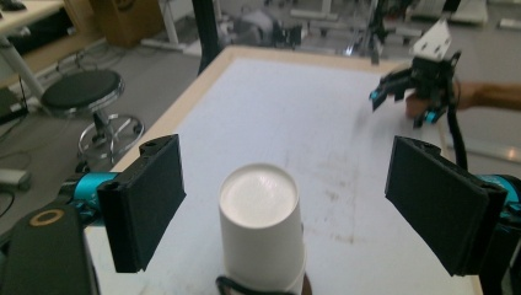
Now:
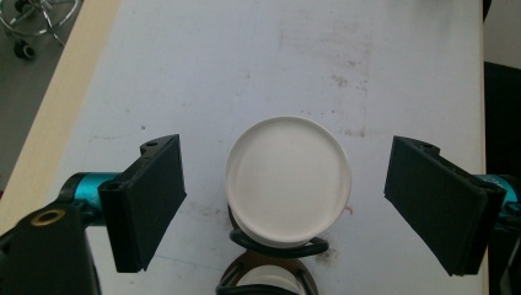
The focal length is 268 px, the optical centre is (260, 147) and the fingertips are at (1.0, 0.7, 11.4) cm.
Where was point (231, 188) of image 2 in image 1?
[221, 206]
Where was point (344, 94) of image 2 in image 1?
[335, 206]
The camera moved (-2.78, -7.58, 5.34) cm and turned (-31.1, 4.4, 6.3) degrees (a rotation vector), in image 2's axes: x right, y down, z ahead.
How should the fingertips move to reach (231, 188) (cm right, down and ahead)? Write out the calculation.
In image 1: (221, 206)
Lens distortion: small
Corrected for the turn = (221, 206) rotated by (31.1, -4.4, -6.3) degrees = (197, 62)
Disparity in y = 62 − 188 = -126 px
Pixels from centre = 62 − 147 = -85 px
Depth = (focal length × move down − pixels from centre × move ahead) ÷ disparity = (268 × (-7.58) − (-85) × 5.34) ÷ (-126) = (-2031.44 − (-453.9)) ÷ (-126) = -1577.54 ÷ (-126) = 12.5 cm
Right of the camera = (x − centre x) × depth ÷ focal length = (231 − 260) × 12.5 ÷ 268 = -1.4 cm
Down from the camera = (y − centre y) × depth ÷ focal length = (188 − 147) × 12.5 ÷ 268 = 1.9 cm
Offset = (right, down, depth) − fingertips = (-1.4, 1.9, 12.5) − (1.0, 0.7, 11.4) = (-2.4, 1.2, 1.1) cm
Between the fingers? maybe
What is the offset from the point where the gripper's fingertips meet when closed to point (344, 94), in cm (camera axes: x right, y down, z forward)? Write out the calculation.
In image 1: (335, 206)
Lens distortion: small
Corrected for the turn = (335, 206) rotated by (31.1, -4.4, -6.3) degrees = (313, 49)
Disparity in y = 49 − 94 = -45 px
Pixels from centre = 49 − 147 = -98 px
Depth = (focal length × move down − pixels from centre × move ahead) ÷ disparity = (268 × (-7.58) − (-98) × 5.34) ÷ (-45) = (-2031.44 − (-523.32)) ÷ (-45) = -1508.12 ÷ (-45) = 33.5 cm
Right of the camera = (x − centre x) × depth ÷ focal length = (344 − 260) × 33.5 ÷ 268 = 10.5 cm
Down from the camera = (y − centre y) × depth ÷ focal length = (94 − 147) × 33.5 ÷ 268 = -6.6 cm
Offset = (right, down, depth) − fingertips = (10.5, -6.6, 33.5) − (1.0, 0.7, 11.4) = (9.5, -7.3, 22.1) cm
Between the fingers? no
